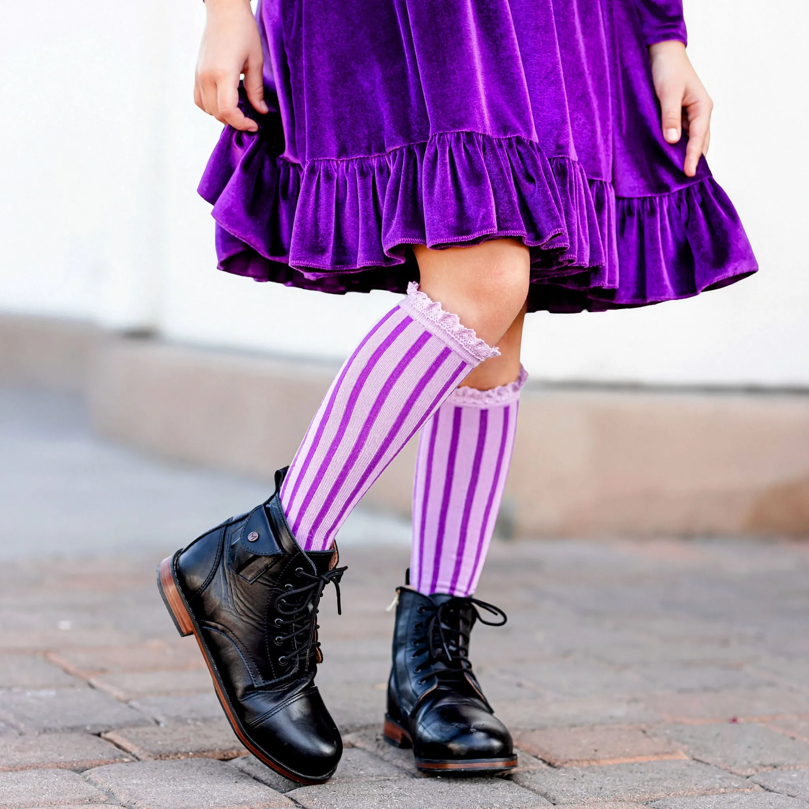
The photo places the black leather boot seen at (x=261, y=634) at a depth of 1.42 meters.
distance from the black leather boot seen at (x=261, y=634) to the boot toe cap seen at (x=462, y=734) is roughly 0.18 meters
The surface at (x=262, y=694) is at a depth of 1.41 meters.
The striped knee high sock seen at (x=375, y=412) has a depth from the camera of 1.39 meters.
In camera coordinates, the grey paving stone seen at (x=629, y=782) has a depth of 1.44 meters.
